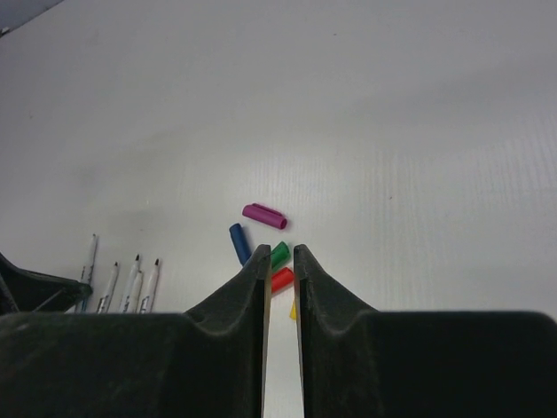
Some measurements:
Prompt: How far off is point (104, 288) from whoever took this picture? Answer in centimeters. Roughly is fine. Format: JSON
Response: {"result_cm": 40}

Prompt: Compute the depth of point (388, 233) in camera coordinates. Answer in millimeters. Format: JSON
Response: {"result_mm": 255}

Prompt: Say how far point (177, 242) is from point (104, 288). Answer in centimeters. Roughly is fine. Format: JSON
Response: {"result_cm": 12}

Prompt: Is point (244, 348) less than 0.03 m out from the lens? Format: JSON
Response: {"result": false}

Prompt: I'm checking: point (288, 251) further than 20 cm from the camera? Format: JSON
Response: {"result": true}

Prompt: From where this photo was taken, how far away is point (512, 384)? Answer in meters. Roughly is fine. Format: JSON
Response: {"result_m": 0.03}

